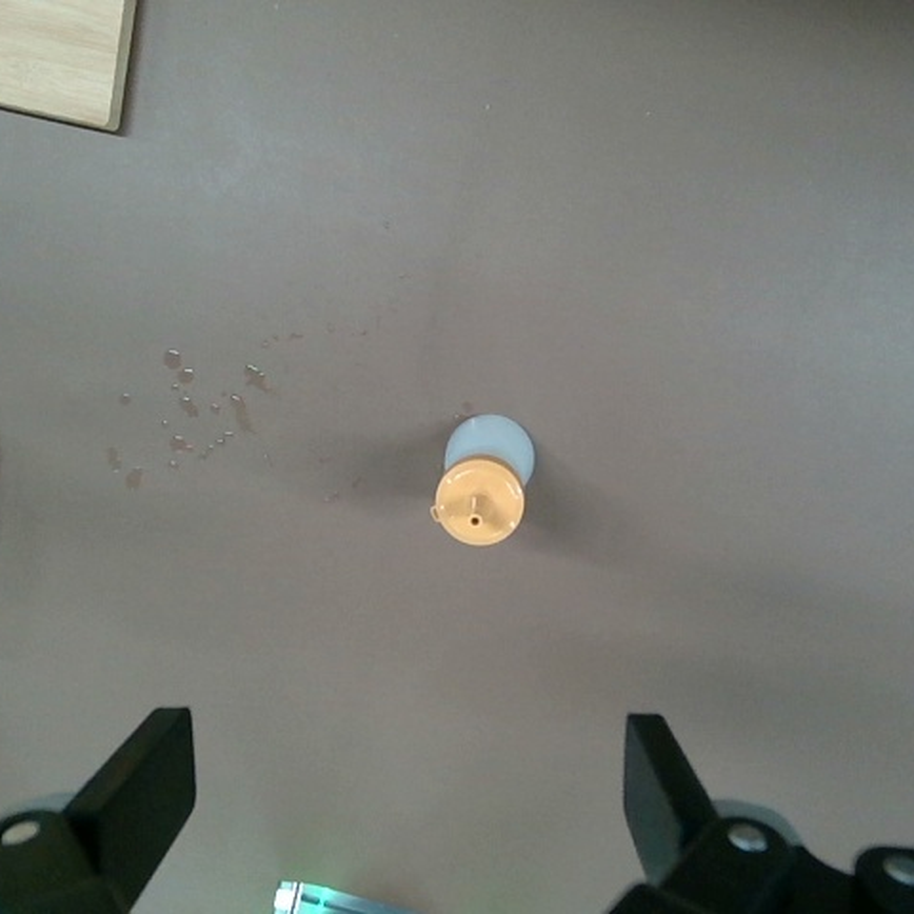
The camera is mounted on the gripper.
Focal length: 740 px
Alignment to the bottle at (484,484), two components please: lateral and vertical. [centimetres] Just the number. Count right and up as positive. (2.6, 1.4)
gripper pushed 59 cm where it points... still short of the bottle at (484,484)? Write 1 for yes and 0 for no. 0
